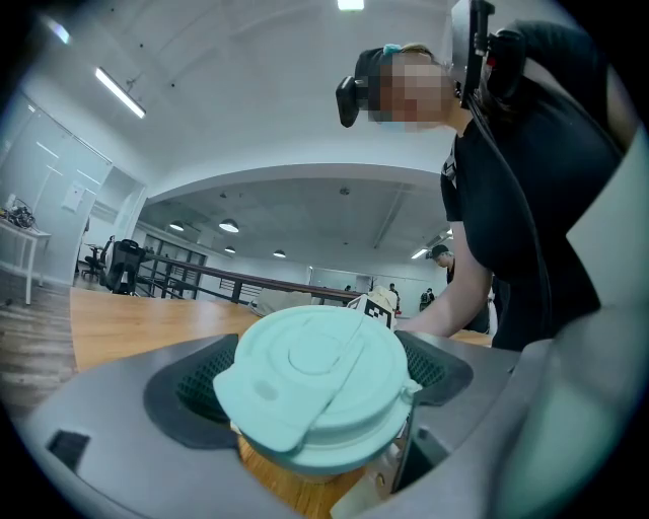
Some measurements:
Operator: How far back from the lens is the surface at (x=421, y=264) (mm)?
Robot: The estimated depth of the surface at (x=421, y=264) from the camera is 5801mm.
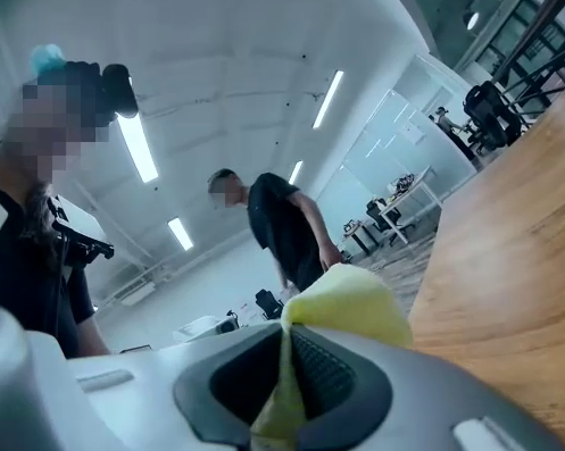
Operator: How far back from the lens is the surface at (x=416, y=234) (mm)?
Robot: The estimated depth of the surface at (x=416, y=234) from the camera is 2617mm.
